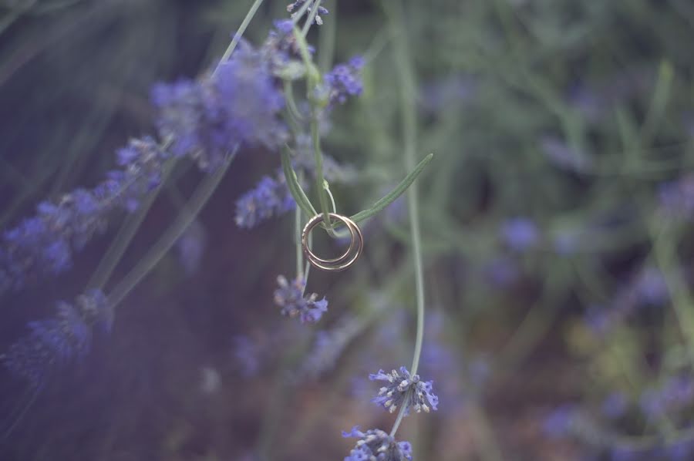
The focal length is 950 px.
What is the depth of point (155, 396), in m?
0.432
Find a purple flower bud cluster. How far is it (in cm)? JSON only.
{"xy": [223, 109], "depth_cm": 27.8}
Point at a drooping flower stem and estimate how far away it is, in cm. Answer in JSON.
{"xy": [314, 126], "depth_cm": 30.2}
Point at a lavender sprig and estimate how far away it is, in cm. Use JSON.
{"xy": [405, 392], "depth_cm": 31.2}
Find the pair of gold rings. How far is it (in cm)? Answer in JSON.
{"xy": [347, 254], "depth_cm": 32.8}
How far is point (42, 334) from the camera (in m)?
0.322
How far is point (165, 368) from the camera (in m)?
0.443
